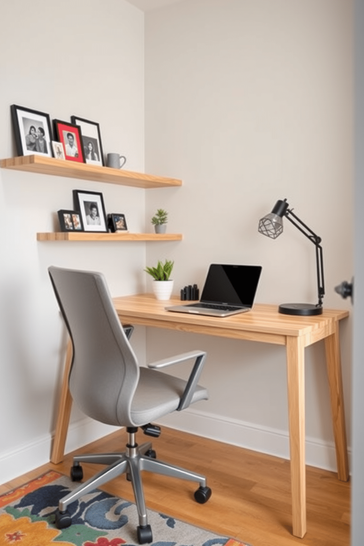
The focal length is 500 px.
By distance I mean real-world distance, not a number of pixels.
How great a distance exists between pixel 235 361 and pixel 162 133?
1426 mm

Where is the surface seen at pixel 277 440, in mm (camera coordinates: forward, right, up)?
(2622, 503, -888)

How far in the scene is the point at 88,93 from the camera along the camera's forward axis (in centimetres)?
270

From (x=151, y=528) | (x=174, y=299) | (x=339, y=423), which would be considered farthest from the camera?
(x=174, y=299)

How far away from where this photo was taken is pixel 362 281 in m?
0.91

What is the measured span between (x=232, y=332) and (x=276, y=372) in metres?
0.63

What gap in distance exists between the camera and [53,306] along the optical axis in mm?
2550

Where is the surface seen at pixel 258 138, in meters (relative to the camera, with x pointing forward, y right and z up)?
(2.63, 0.41, 0.71)

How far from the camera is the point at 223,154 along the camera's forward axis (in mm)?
2768

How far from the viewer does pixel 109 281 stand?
9.46 feet

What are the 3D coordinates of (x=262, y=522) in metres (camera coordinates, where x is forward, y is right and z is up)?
(2.00, 0.33, -1.01)

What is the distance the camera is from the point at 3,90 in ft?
7.41

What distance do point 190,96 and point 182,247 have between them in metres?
0.88

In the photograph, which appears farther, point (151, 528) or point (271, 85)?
point (271, 85)

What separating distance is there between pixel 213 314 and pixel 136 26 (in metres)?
1.87

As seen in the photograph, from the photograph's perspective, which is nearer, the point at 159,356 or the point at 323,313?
the point at 323,313

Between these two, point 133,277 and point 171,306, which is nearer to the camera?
point 171,306

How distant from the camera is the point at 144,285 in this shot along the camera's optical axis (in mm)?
3148

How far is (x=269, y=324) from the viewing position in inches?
81.9

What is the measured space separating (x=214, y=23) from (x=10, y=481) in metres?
2.60

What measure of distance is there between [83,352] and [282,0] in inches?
78.5

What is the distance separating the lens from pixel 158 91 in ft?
9.90

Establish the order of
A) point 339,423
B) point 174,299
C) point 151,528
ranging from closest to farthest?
point 151,528 < point 339,423 < point 174,299
